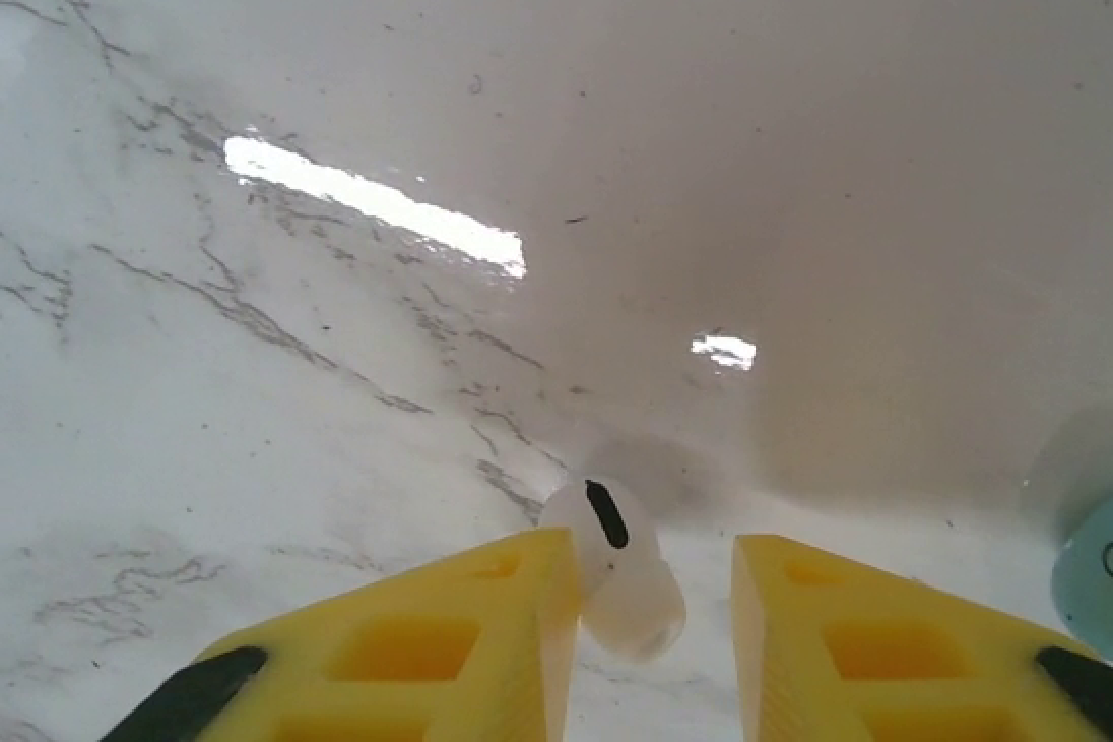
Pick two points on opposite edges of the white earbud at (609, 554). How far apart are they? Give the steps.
Real size ≈ 2.4 cm
Opposite edges: (573, 473), (655, 655)
Size in pixels = √((655 - 573)² + (655 - 473)²) = 200 px
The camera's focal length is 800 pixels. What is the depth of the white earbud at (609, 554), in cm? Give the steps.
Distance from the camera = focal length × real size / size in pixels = 800 × 2.4 / 200 = 9.6 cm
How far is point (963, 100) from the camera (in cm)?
7.7
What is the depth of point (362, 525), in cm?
11.6
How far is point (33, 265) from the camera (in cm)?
10.4
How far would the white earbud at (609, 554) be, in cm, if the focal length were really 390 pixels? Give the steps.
Distance from the camera = focal length × real size / size in pixels = 390 × 2.4 / 200 = 4.7 cm
